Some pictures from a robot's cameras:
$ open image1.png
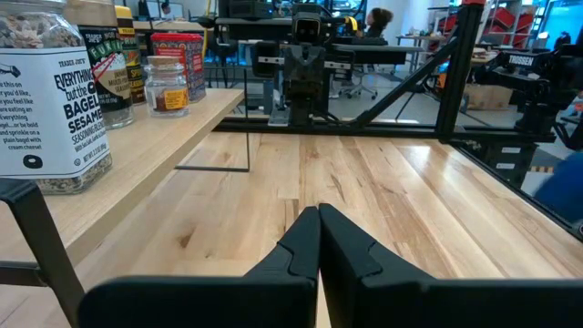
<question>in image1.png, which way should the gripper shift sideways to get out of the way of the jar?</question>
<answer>right</answer>
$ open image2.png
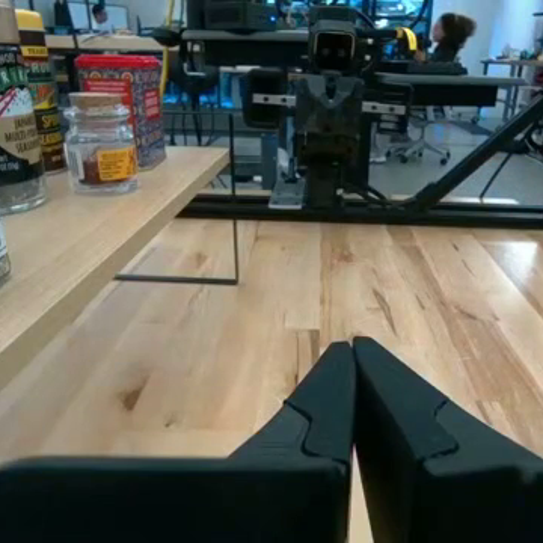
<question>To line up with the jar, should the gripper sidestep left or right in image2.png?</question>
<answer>left</answer>
